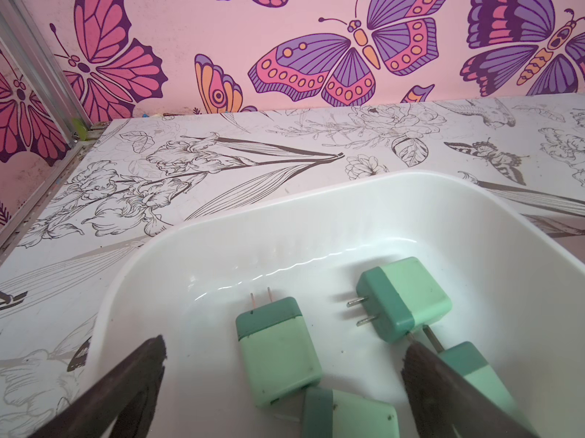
Question: In the real world, how wide is the teal box at <280, 359>?
Options: 23 millimeters | 40 millimeters | 124 millimeters | 70 millimeters
Answer: 40 millimeters

